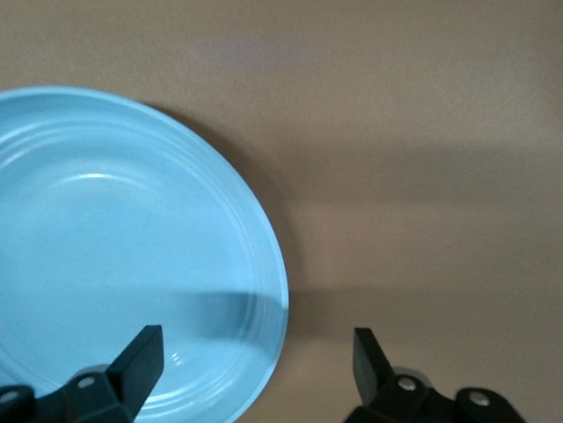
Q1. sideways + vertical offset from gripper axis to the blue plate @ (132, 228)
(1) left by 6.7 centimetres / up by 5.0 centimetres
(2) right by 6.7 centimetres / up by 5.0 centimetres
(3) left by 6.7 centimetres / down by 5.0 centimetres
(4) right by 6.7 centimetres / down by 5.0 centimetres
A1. (1) left by 6.7 centimetres / up by 5.0 centimetres

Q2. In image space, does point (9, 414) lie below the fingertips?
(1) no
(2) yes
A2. (2) yes

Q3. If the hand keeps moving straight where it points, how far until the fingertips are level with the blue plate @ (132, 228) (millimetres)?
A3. 17 millimetres

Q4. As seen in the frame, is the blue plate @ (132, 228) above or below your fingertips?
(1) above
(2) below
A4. (1) above

